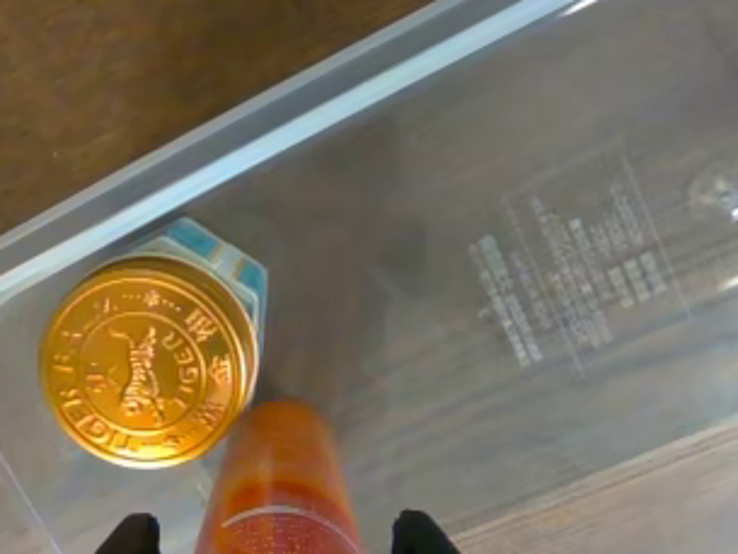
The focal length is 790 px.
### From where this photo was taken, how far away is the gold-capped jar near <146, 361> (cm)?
14.1 cm

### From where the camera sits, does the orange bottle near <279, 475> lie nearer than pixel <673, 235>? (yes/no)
Yes

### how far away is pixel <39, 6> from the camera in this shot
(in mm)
176 mm

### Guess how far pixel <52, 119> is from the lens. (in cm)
18.2 cm

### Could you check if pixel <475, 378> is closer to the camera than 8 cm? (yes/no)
No

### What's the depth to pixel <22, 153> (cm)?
18.3 cm

